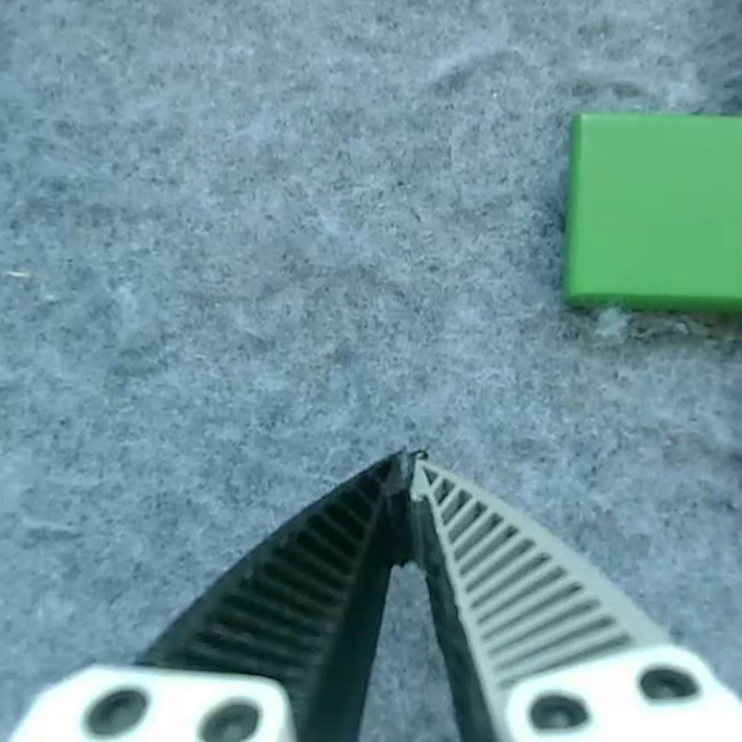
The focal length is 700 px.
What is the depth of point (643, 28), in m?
0.135
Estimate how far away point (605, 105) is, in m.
0.134
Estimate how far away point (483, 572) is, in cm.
9.4
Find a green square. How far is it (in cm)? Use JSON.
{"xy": [667, 231], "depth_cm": 12.3}
